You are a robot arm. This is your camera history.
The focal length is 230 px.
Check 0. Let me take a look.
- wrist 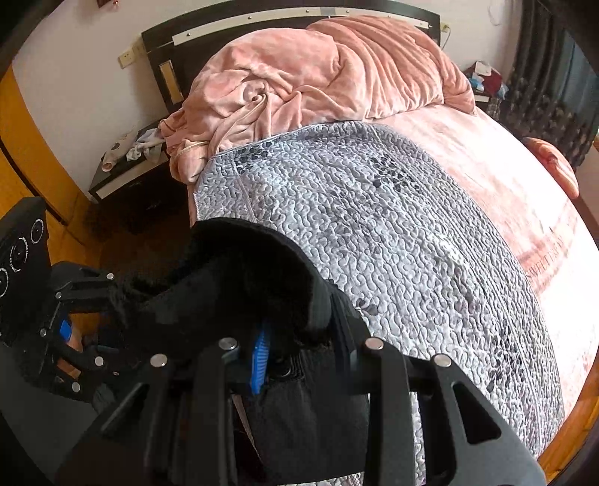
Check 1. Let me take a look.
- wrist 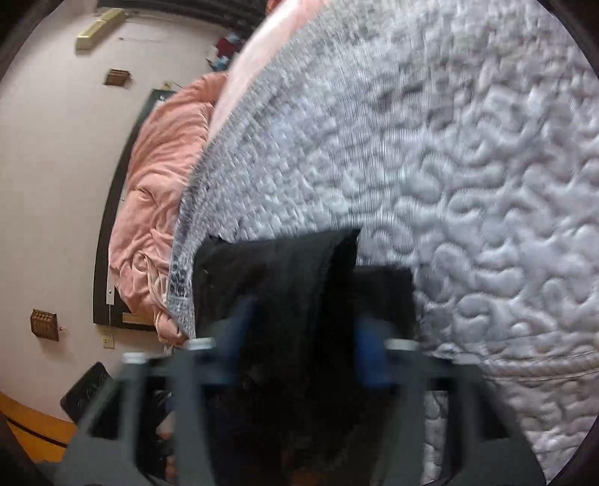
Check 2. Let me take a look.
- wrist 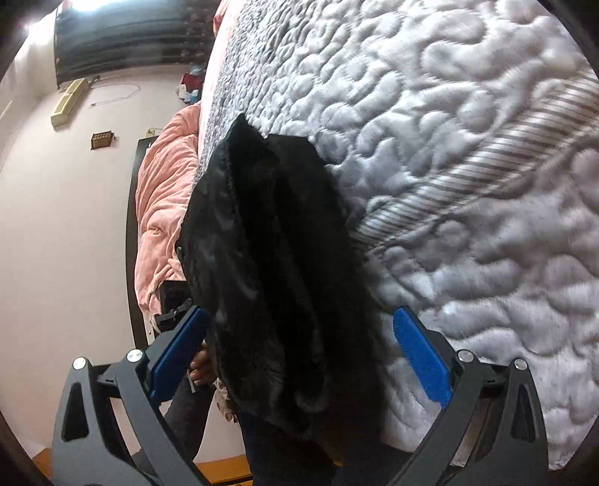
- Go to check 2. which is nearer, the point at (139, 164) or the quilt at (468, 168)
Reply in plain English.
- The quilt at (468, 168) is closer.
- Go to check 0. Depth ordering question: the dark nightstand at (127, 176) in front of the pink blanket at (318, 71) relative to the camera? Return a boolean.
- false
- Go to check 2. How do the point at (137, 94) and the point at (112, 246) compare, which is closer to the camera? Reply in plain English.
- The point at (112, 246) is nearer the lens.
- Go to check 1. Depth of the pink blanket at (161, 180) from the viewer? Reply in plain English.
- Looks like 33.2 inches.
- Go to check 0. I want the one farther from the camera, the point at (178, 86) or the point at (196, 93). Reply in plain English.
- I'd go with the point at (178, 86).
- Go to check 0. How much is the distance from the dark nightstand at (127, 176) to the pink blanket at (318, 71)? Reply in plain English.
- About 38.3 inches, straight-line.
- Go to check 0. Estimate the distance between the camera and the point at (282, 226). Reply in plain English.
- That's 21.8 inches.
